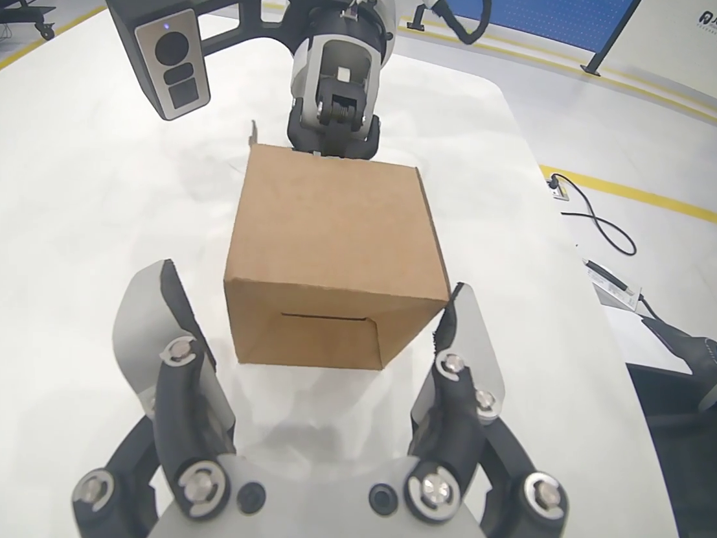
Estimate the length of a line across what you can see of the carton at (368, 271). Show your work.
Real size: about 7.9 cm
Edge pixels: (229, 249), (449, 284)
Size in the image = sqrt((449 - 229)^2 + (284 - 249)^2) = 223 px
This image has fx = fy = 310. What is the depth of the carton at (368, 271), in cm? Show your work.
Depth = focal length * real size / size in the image = 310 * 7.9 / 223 = 11.0 cm
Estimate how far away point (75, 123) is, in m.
0.263
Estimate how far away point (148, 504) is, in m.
0.072
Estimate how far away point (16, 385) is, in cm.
14.3
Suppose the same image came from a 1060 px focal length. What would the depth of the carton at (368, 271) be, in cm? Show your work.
Depth = focal length * real size / size in the image = 1060 * 7.9 / 223 = 37.6 cm
